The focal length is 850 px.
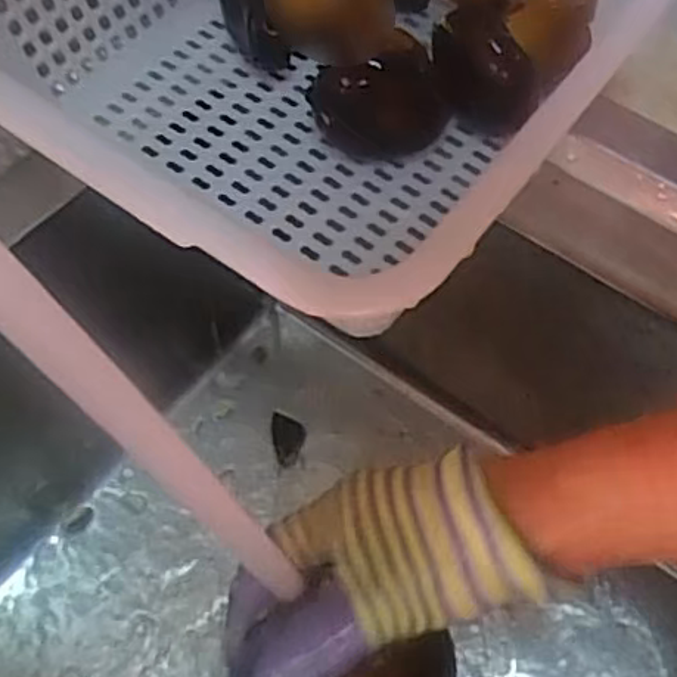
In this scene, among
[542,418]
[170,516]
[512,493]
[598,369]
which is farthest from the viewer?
[170,516]

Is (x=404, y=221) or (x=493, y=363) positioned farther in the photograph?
(x=493, y=363)

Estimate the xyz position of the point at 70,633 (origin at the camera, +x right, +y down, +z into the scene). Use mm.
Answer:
(-167, 185, 614)

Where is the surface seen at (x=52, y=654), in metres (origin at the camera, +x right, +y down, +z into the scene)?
(-0.176, 0.195, 0.609)

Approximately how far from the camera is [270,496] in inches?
25.47

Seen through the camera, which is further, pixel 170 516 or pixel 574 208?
pixel 170 516

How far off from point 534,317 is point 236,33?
24.4 centimetres

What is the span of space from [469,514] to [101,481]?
16.02 inches

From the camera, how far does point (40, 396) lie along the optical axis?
63.4 cm

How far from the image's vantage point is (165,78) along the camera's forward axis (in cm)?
48.6

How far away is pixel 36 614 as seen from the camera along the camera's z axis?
0.620 meters

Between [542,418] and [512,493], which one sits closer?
[512,493]

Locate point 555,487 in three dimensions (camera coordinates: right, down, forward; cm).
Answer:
(7.9, 5.3, 30.9)

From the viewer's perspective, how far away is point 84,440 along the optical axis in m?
0.660

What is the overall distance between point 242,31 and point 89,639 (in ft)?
1.311

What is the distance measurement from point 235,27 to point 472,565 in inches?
12.91

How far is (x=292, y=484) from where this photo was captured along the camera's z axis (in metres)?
0.653

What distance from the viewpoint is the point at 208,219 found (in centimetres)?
31.6

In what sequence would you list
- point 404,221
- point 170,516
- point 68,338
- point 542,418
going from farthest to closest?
point 170,516, point 542,418, point 404,221, point 68,338

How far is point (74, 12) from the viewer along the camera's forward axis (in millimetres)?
378

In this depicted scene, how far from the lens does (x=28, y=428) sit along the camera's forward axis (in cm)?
63.7

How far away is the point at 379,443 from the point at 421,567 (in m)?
0.357

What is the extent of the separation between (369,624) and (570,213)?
241 mm
